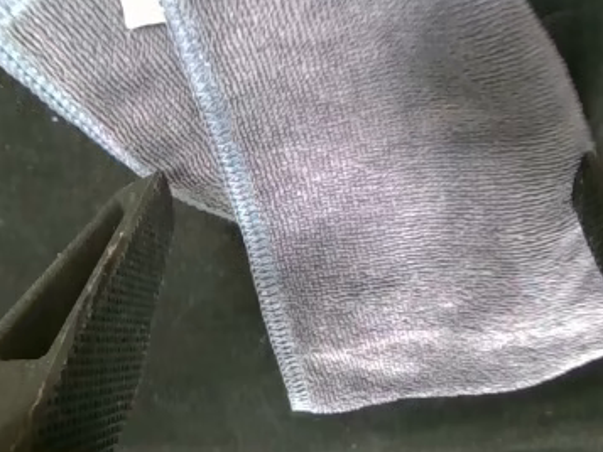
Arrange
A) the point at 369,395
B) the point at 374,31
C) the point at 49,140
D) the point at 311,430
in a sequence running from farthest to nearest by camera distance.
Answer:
the point at 311,430 → the point at 369,395 → the point at 49,140 → the point at 374,31

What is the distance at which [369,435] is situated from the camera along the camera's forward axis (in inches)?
8.02

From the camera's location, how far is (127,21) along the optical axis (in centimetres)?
11.0

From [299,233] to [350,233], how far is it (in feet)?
0.041

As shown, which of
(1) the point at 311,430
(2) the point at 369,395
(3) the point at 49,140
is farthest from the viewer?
(1) the point at 311,430

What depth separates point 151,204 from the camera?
0.113m

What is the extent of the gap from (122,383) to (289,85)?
66 millimetres

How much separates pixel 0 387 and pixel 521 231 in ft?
0.352

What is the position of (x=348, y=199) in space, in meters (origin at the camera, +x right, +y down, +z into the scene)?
(0.012, -0.006, 0.131)

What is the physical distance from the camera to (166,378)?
0.605 feet

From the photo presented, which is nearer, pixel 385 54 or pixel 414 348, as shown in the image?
pixel 385 54

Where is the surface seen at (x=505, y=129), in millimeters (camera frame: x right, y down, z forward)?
(45, -21, 117)

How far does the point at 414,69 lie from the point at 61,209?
10.2 centimetres

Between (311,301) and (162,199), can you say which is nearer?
(162,199)

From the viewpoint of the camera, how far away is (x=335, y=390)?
15.9 cm

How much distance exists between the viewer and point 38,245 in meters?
0.157

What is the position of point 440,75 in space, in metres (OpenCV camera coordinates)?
(0.030, -0.032, 0.114)

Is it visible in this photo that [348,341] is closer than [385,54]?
No

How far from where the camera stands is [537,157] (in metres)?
0.118

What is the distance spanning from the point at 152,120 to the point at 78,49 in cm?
2.0

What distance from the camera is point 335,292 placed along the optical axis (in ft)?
0.464

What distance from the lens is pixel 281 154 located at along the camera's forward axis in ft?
0.406

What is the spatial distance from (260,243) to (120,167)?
44 millimetres
